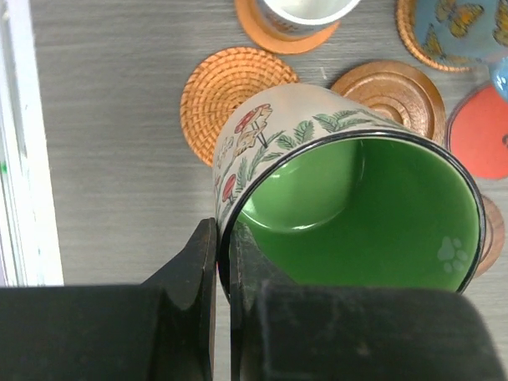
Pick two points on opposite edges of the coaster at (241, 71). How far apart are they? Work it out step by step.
True size ~ 9.8 cm
Edge pixels: (184, 134), (268, 53)
Size in pixels = sqrt((268 - 184)**2 + (134 - 53)**2) = 117 px
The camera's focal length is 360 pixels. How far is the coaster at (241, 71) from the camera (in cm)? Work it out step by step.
Distance = focal length * true size / size in pixels = 360 * 9.8 / 117 = 30.2 cm
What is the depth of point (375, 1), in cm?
29.3
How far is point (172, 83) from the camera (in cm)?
30.6
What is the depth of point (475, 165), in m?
0.316
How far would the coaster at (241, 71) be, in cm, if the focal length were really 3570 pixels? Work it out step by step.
Distance = focal length * true size / size in pixels = 3570 * 9.8 / 117 = 299.0 cm
